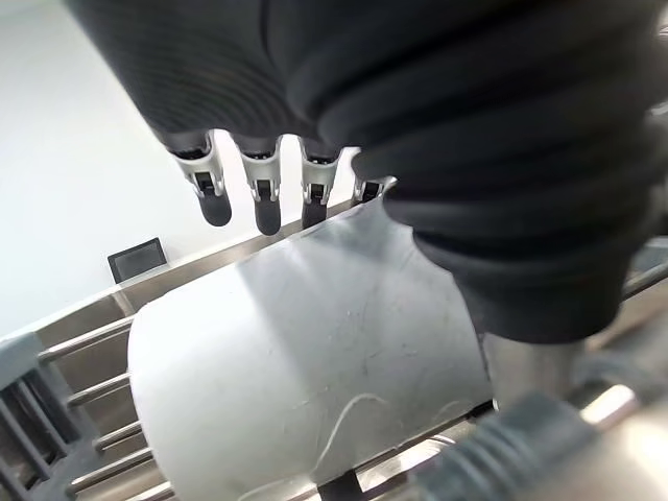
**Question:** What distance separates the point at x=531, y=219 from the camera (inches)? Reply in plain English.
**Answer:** Measured from the camera, the point at x=531, y=219 is 1.9 in away.

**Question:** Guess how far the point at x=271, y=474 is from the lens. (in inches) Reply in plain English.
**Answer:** The distance between the lens and the point at x=271, y=474 is 3.1 in.

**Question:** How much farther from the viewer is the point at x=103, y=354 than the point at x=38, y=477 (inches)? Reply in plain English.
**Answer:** The point at x=103, y=354 is farther from the camera than the point at x=38, y=477 by 1.9 in.

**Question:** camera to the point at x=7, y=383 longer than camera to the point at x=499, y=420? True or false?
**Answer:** true

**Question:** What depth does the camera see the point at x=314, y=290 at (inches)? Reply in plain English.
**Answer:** The depth of the point at x=314, y=290 is 3.4 in.

